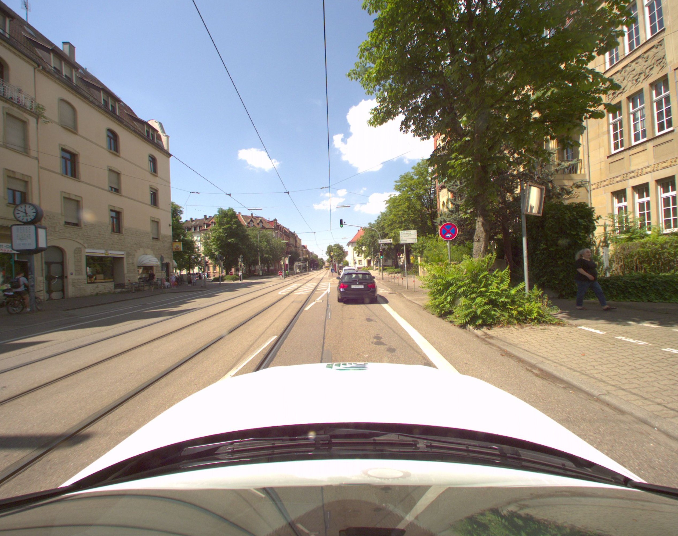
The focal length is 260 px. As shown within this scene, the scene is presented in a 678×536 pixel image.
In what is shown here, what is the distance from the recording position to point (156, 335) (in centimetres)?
679

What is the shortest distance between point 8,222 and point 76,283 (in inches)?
235

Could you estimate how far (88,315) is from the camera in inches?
505

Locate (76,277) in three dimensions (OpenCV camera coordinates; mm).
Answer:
(-18784, 682, 19067)

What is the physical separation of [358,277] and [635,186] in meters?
13.0

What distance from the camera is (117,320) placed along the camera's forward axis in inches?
388

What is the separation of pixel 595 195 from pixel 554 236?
8.27 m

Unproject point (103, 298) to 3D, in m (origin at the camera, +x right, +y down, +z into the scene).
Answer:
(-16.68, 2.12, 18.86)

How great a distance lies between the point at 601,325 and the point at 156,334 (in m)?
10.4

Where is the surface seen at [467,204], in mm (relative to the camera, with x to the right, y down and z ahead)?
(3939, -1902, 7854)

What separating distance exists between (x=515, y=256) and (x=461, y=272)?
368 inches

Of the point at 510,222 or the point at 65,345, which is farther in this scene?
the point at 510,222

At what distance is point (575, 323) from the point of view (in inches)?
222

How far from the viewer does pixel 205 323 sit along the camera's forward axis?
7947 mm

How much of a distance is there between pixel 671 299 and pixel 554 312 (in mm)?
4749

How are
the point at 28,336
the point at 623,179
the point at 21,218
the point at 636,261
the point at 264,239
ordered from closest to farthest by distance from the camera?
1. the point at 28,336
2. the point at 636,261
3. the point at 623,179
4. the point at 21,218
5. the point at 264,239

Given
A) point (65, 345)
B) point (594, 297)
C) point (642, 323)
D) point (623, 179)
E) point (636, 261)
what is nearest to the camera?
point (642, 323)

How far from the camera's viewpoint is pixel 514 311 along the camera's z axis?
19.5 feet

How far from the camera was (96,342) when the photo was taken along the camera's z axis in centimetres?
648

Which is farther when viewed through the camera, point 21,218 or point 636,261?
point 21,218

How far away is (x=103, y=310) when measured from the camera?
14247mm

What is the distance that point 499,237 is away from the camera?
48.4 ft

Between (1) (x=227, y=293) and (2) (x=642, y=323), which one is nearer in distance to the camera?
(2) (x=642, y=323)
